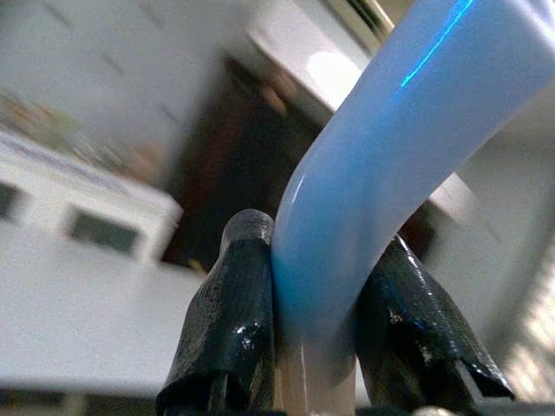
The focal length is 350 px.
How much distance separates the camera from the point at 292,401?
0.256 feet

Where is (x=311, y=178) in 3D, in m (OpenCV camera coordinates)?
(0.006, -0.005, 0.063)

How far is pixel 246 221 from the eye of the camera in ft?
0.276

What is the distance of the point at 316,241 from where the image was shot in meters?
0.064

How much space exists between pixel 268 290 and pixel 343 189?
2.2 centimetres

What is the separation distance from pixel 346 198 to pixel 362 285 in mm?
18

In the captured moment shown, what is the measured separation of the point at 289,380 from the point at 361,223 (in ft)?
0.129

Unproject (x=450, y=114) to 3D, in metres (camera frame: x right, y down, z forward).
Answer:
(0.029, -0.015, 0.057)

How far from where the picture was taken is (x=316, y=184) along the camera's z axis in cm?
6.2

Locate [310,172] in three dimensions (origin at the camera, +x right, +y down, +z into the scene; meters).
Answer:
(0.006, -0.006, 0.064)

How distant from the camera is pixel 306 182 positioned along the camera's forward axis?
0.064 meters

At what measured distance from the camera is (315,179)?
0.205ft

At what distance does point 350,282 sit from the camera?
6.5 cm

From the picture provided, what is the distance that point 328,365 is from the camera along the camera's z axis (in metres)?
0.074

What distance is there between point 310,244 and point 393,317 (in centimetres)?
1.8

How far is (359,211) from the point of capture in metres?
0.061

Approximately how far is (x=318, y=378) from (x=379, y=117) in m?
0.055

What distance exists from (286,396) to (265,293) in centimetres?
3.2
